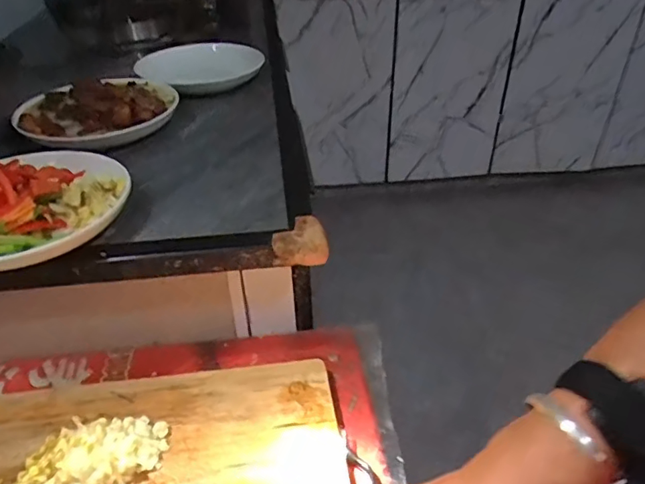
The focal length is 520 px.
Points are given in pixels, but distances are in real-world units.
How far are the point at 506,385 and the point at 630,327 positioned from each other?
52.96 inches

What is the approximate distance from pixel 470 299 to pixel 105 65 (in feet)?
3.893

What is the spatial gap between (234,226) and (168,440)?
19.8cm

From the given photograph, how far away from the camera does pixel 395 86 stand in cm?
182.7

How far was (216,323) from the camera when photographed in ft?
1.830

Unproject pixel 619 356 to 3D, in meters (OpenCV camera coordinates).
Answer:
(0.165, 0.064, 0.291)

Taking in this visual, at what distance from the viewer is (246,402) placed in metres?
0.479

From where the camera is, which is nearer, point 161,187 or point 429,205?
point 161,187

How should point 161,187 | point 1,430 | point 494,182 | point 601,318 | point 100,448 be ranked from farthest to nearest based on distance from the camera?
point 494,182 > point 601,318 > point 161,187 > point 1,430 > point 100,448

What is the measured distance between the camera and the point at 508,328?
155.9cm

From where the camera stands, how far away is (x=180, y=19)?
120.5 cm

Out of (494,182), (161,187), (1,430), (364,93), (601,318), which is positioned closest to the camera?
(1,430)

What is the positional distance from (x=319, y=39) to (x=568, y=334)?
118.5 centimetres

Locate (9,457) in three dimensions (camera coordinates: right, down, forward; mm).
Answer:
(-261, 180, 437)

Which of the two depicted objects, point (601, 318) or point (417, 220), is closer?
point (601, 318)

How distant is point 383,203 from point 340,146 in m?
0.279

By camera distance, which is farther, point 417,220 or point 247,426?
point 417,220

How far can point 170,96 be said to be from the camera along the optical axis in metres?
0.707

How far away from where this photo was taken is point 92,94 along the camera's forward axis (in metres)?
0.697

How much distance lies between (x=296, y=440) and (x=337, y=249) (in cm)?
132.7

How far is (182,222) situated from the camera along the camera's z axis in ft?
1.676

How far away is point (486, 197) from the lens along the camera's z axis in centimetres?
203.4

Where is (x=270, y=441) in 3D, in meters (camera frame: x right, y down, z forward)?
(-0.045, 0.172, 0.452)
